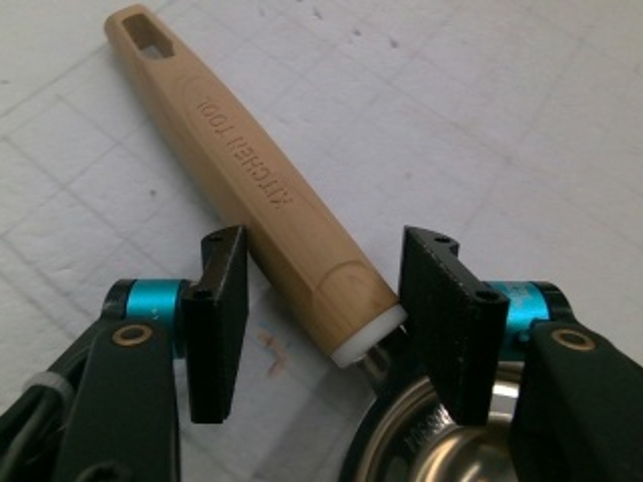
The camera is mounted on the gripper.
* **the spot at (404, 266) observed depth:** 91 mm
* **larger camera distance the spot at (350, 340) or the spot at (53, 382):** the spot at (350, 340)
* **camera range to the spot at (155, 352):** 60 mm
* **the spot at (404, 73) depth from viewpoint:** 156 mm
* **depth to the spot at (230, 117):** 99 mm
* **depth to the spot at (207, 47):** 142 mm
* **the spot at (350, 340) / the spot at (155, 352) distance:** 36 mm
